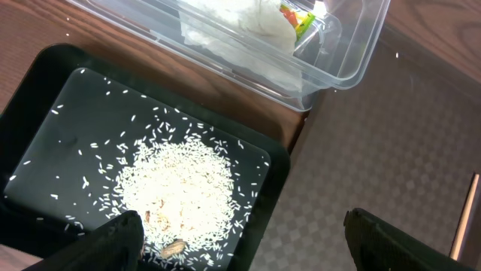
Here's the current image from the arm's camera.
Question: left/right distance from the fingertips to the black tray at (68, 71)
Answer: left by 7.5 in

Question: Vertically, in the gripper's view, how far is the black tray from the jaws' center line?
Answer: up by 0.7 in

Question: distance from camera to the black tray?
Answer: about 10.4 in

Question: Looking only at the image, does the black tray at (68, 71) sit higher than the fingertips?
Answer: yes

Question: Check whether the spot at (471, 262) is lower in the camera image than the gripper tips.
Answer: yes

